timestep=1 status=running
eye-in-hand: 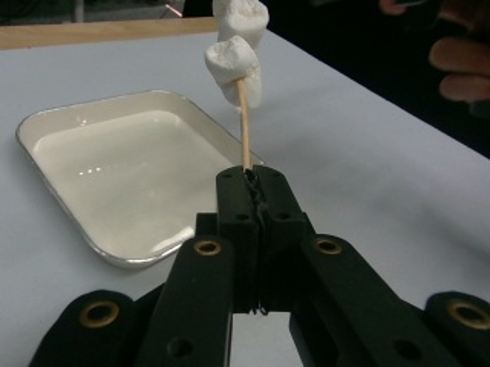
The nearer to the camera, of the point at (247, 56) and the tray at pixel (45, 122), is the point at (247, 56).
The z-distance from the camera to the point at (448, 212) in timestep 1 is 13.5 in.
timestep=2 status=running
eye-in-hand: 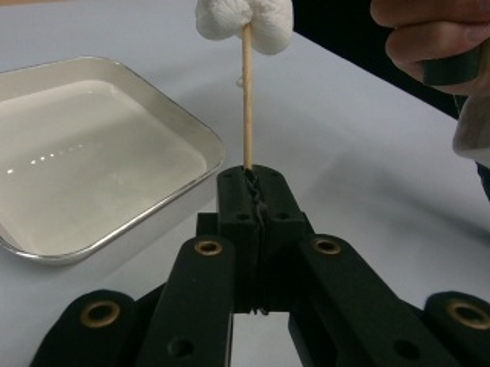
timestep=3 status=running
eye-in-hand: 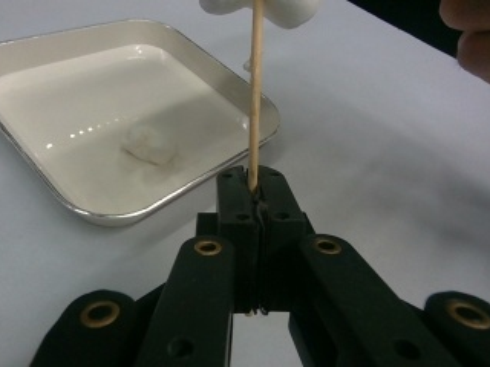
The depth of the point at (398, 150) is 10.7 in.
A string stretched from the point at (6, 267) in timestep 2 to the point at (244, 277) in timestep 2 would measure 5.4 in.
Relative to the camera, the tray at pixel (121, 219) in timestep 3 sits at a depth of 5.7 in.
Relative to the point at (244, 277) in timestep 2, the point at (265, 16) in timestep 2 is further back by 2.3 in.
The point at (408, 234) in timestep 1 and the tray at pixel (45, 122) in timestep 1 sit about 12.1 in from each other.
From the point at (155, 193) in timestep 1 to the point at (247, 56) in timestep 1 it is 5.6 in.
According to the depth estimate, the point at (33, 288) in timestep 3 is 5.1 in from the camera.
